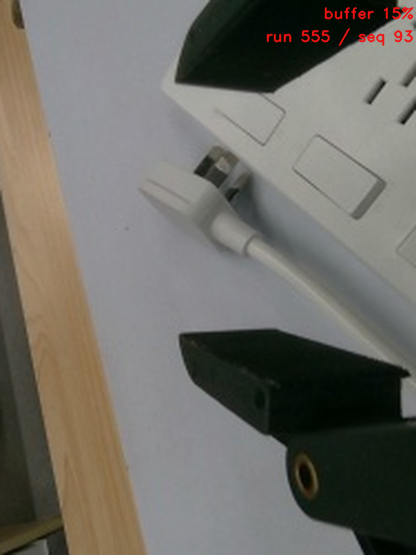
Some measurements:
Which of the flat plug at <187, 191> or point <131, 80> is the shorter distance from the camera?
the flat plug at <187, 191>
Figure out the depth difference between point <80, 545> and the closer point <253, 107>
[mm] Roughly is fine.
126 millimetres
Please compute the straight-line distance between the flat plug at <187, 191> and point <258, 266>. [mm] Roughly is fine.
44 millimetres
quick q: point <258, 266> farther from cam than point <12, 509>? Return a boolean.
false
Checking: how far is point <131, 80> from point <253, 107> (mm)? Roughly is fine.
105 millimetres
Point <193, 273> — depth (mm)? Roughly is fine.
220 millimetres
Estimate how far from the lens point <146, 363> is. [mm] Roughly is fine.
238 millimetres
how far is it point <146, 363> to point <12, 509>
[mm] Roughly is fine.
1532 millimetres
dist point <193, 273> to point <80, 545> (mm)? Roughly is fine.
198 millimetres
